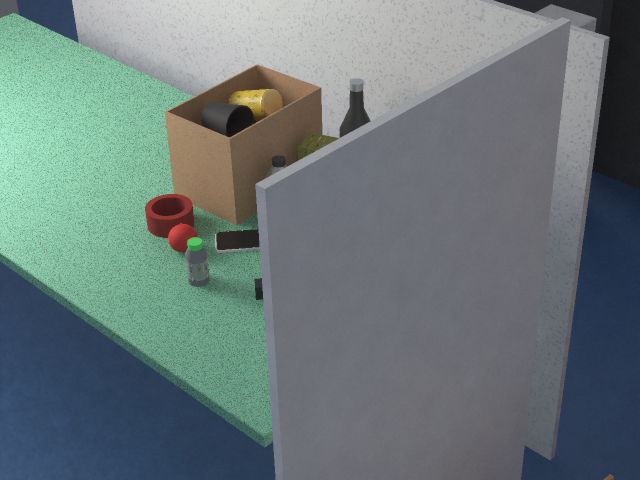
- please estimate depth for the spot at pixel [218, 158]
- 242 centimetres
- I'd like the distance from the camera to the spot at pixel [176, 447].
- 304 centimetres
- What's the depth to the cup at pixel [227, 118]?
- 244 centimetres
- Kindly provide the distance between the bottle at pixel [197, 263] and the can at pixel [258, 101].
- 44 centimetres
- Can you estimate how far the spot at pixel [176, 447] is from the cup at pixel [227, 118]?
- 104 centimetres
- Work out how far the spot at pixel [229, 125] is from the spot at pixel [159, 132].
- 37 centimetres
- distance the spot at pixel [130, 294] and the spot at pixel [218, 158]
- 36 centimetres
